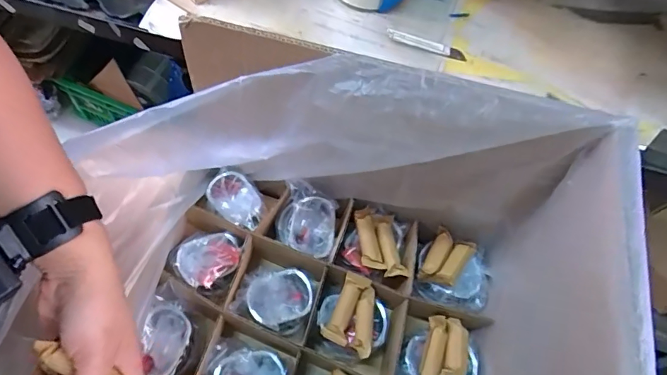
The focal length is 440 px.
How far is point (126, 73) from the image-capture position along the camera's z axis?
83.1cm

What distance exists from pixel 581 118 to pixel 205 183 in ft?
1.330

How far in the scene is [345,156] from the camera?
1.452 feet

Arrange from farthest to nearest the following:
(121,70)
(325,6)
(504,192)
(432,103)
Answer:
(121,70) → (325,6) → (504,192) → (432,103)

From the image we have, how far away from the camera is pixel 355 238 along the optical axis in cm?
55.8

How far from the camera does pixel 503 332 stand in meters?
0.500

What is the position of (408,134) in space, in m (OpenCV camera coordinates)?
(0.062, -0.045, 0.382)

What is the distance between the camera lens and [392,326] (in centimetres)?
51.6

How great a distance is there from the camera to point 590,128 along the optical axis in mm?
369

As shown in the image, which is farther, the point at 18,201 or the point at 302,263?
the point at 302,263

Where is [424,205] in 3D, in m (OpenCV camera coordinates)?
(0.101, 0.019, 0.526)

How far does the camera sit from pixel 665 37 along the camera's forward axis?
639 millimetres

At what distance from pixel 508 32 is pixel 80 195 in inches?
22.21

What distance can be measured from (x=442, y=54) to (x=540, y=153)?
0.222 metres

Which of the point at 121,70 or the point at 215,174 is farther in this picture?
the point at 121,70

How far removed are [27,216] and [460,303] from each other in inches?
18.28

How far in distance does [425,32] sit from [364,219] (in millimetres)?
255

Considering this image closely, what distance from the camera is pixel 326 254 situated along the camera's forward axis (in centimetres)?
54.8

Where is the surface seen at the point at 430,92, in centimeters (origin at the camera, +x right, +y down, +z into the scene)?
(7.7, -7.8, 36.9)

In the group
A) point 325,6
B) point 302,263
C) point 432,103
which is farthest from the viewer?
point 325,6

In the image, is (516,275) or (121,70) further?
(121,70)

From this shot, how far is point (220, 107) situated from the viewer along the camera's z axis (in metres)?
0.395

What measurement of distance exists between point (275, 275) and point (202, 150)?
0.184 metres
